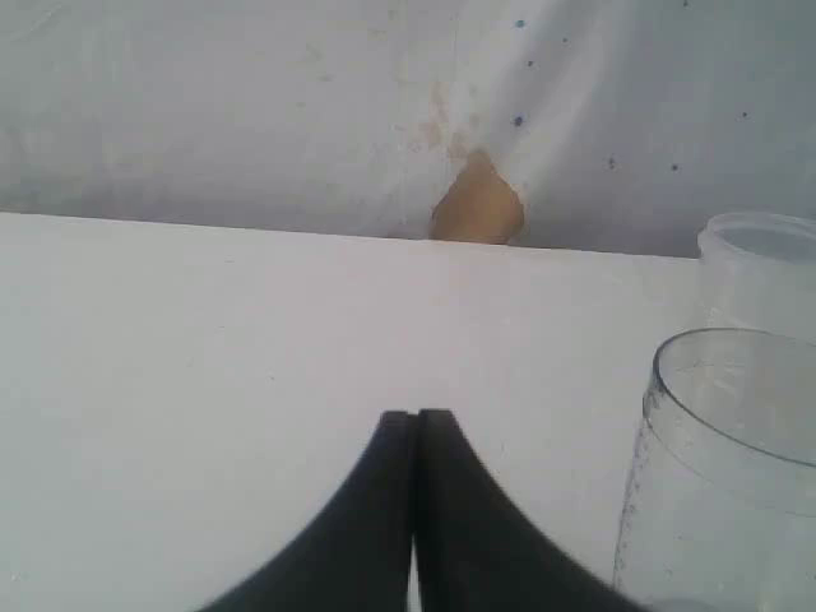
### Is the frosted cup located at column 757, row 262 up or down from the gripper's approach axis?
down

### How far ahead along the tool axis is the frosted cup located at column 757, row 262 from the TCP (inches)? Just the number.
10.2

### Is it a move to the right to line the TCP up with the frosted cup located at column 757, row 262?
Yes.

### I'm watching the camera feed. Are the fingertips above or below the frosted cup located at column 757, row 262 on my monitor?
Below.

